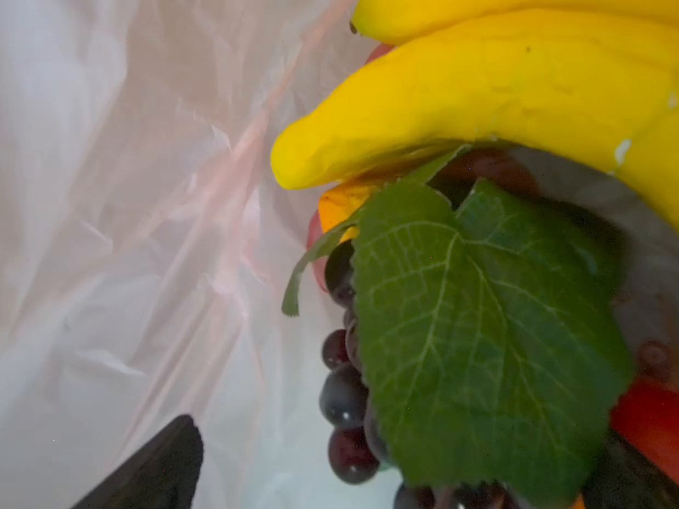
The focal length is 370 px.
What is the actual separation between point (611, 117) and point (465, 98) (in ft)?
0.113

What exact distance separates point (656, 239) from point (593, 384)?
72mm

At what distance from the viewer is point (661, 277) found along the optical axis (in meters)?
0.110

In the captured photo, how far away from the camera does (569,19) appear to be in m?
0.074

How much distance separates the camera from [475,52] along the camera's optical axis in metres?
0.086

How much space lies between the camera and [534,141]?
3.33 inches

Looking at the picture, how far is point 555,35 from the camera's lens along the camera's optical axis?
74mm

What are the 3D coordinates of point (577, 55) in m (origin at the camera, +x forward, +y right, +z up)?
(0.071, 0.052, 0.041)

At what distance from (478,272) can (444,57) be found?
5.4 centimetres

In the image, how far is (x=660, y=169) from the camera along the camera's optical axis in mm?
67

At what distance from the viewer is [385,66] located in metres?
0.107

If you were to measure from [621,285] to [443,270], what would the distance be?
8.5 centimetres

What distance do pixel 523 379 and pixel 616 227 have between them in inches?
3.21

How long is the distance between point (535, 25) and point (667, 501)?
0.308 ft

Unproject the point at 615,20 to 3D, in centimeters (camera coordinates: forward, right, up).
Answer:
(7.0, 6.1, 4.8)

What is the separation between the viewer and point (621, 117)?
0.223 ft

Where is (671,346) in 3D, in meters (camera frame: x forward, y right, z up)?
(0.110, 0.110, -0.029)

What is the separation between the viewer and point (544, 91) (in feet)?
0.251
